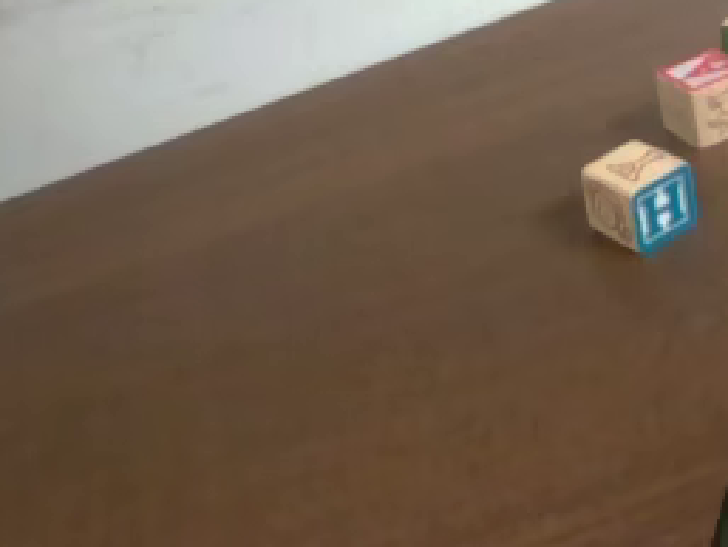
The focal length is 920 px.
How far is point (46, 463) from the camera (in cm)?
39.0
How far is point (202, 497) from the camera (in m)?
0.343
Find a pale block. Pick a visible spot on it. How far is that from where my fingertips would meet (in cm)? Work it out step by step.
Where the fingertips would meet: at (259, 534), depth ≈ 9.5 cm
Pale block: at (703, 89), depth ≈ 39.9 cm
Ahead = object depth − fingertip depth = 39.9 − 9.5 = 30.4 cm
Right of the fingertips ≈ 19.0 cm
Down from the fingertips ≈ -8.6 cm
Total distance = √(ahead² + right² + down²) = √(30.4² + 19.0² + (-8.6)²) = 36.9 cm
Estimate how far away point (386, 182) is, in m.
0.485
